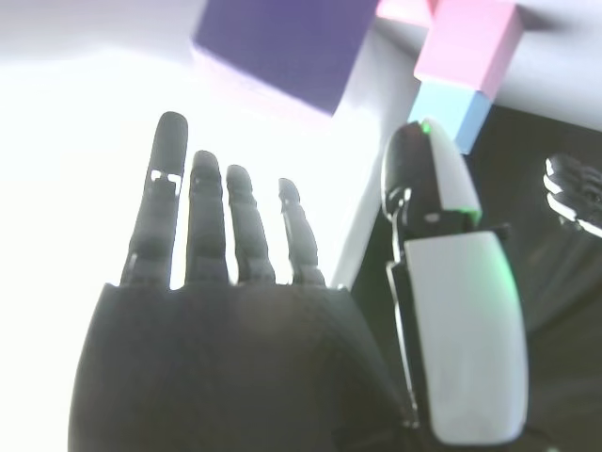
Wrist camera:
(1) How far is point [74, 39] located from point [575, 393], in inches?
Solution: 41.4 in
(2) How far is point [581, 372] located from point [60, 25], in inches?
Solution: 41.4 in
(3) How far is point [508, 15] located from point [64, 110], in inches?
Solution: 13.2 in
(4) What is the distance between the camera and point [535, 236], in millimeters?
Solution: 738 mm
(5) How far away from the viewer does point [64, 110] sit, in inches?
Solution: 7.6 in
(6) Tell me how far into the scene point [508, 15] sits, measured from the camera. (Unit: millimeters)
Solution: 218 mm
